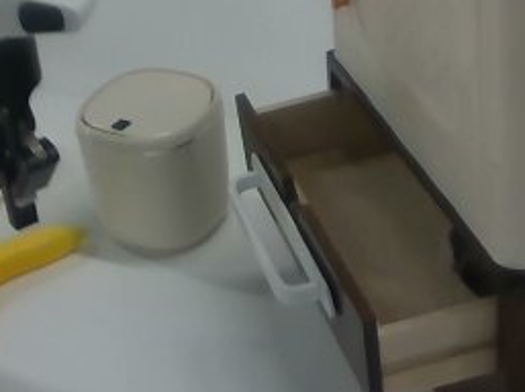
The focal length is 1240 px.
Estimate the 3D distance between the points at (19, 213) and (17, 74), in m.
0.13
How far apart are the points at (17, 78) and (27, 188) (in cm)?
9.1
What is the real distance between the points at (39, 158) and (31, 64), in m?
0.07
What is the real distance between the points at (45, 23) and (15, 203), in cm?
17.8
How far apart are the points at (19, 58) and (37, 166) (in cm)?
8.0
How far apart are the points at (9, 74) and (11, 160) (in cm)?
8.6
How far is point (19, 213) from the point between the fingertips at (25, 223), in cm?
2.1
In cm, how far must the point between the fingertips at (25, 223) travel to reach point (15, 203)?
2.9
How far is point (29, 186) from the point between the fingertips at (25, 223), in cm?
6.0
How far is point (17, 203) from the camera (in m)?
0.98
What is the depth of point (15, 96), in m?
0.91
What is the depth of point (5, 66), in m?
0.89
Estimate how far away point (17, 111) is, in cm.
91.2
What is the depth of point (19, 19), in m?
0.86
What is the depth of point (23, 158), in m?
0.91
